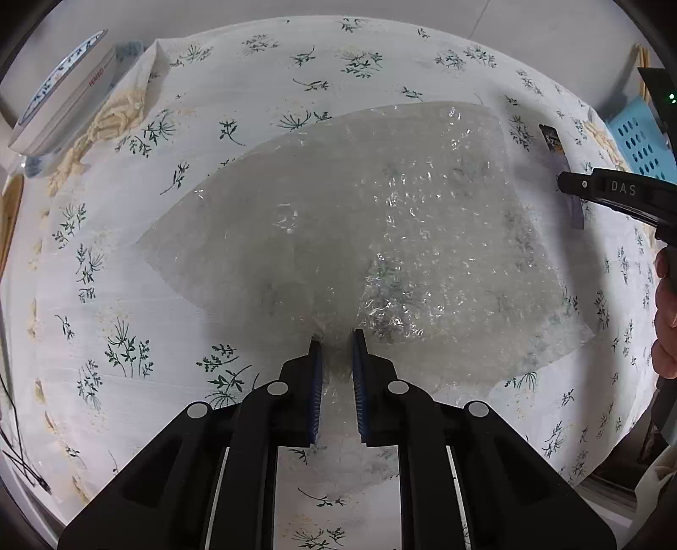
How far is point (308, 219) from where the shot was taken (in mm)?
139

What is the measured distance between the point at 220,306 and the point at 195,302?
0.052ft

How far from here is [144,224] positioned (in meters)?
0.134

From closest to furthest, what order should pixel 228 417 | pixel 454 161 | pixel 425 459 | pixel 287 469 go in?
1. pixel 425 459
2. pixel 228 417
3. pixel 287 469
4. pixel 454 161

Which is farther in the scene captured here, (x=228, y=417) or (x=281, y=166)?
(x=281, y=166)

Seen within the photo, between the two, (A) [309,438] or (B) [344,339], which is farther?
(B) [344,339]

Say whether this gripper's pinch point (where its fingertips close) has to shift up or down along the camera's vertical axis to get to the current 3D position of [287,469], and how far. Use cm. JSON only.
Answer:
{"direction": "down", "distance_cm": 7.6}

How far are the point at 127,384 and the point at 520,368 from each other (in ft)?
0.858

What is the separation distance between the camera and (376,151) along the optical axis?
148 mm

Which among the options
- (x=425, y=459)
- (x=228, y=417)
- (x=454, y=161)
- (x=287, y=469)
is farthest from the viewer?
(x=454, y=161)

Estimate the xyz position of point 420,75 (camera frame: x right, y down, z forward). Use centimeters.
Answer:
(7.4, -17.7, 16.7)

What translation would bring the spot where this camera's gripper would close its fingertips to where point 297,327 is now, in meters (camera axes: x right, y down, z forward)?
(-0.019, -0.010, 0.001)

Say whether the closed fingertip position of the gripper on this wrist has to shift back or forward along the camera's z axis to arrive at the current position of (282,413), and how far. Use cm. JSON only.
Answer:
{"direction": "back", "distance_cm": 6.1}

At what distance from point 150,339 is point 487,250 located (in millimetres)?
216

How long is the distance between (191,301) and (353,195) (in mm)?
110

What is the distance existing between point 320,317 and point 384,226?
0.061 m

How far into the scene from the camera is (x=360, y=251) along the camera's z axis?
0.456 feet

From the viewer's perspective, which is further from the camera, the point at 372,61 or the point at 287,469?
the point at 372,61

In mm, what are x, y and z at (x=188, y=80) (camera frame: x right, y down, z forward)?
(-133, -179, 155)

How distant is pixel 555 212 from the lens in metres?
0.157

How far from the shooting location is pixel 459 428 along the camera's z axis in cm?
6.3

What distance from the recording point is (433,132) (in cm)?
15.5

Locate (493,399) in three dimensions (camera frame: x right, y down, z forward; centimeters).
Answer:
(10.2, 7.8, 13.2)

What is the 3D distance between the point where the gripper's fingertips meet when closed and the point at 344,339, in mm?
6

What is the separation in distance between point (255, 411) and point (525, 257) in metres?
0.185

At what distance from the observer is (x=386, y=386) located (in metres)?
0.076

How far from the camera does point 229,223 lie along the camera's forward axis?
0.137 metres
